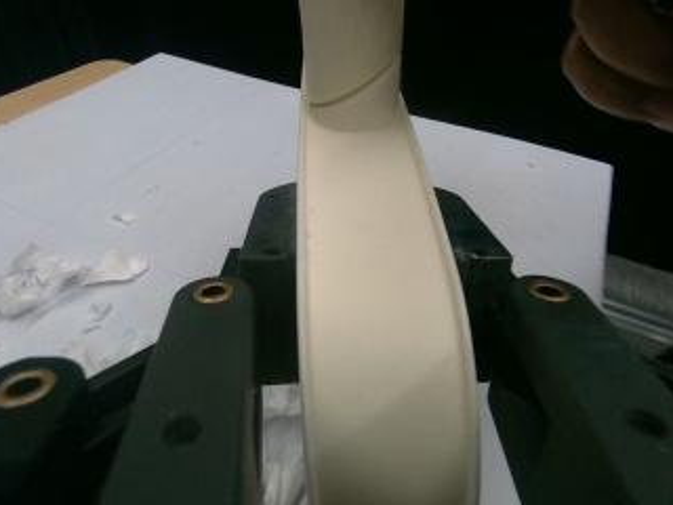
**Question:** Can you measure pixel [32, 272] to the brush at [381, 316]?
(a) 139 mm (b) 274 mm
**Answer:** (b) 274 mm

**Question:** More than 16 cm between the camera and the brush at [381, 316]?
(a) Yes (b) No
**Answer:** (b) No

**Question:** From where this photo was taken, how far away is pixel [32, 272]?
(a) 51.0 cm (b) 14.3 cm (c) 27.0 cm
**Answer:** (c) 27.0 cm

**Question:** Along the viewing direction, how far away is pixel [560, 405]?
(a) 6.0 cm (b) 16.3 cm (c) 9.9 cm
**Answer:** (a) 6.0 cm

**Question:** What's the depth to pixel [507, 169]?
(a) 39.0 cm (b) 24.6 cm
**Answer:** (a) 39.0 cm

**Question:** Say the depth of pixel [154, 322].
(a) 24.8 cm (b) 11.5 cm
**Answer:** (a) 24.8 cm

